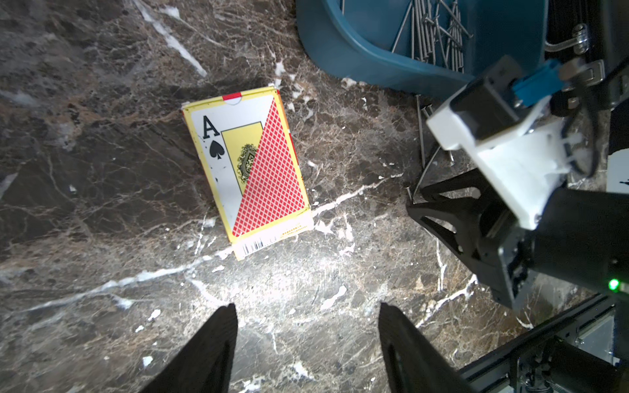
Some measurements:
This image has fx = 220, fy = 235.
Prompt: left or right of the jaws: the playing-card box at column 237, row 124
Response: left

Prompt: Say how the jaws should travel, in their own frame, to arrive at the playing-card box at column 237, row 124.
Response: 50 mm left / 57 mm up / 93 mm forward

